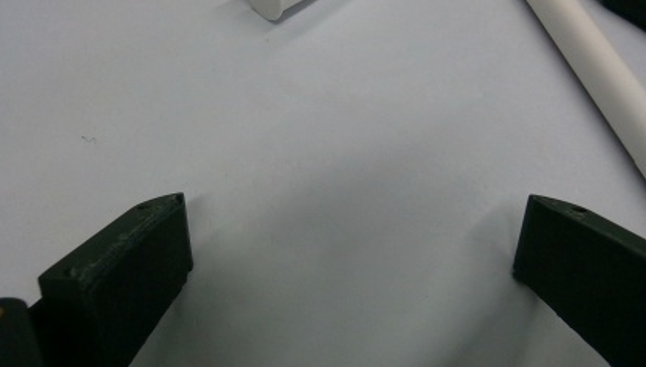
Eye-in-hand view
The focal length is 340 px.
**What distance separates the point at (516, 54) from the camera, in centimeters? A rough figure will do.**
approx. 13 cm

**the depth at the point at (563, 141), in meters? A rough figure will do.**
approx. 0.12 m

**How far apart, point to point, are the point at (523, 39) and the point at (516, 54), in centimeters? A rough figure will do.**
approx. 1 cm

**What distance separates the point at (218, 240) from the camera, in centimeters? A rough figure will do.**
approx. 10 cm

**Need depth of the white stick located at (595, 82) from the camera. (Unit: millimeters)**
approx. 119 mm

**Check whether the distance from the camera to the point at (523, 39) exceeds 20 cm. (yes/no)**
no

